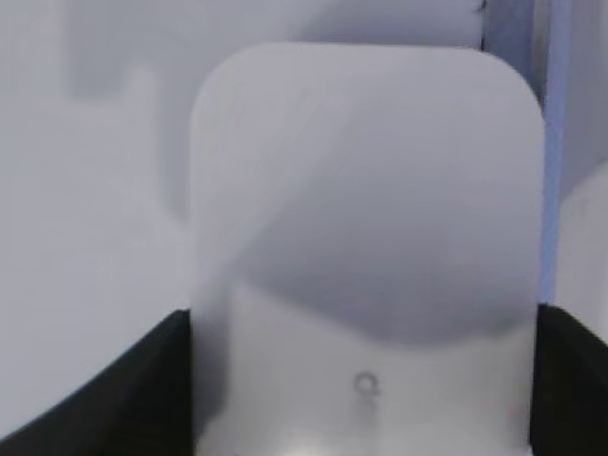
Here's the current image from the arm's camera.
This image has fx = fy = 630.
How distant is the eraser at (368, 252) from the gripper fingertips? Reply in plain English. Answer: The eraser at (368, 252) sits 24 mm from the gripper's fingertips.
